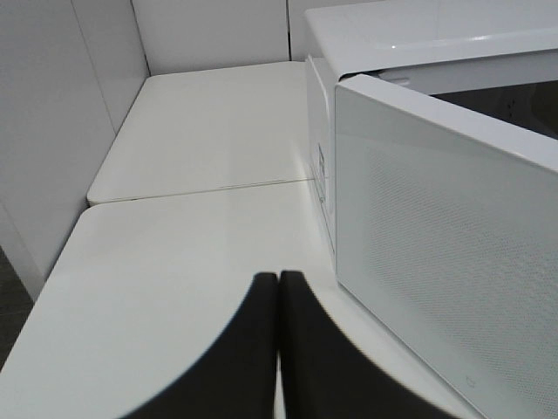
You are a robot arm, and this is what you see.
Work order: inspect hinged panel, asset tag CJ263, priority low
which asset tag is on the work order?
CJ263
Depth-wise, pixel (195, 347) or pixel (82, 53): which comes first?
pixel (195, 347)
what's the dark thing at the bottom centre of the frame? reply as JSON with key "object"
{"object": "gripper"}
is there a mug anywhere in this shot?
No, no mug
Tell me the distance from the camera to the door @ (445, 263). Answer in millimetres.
328
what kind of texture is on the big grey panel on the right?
fine dots or mesh
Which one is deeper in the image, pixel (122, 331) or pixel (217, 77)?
pixel (217, 77)
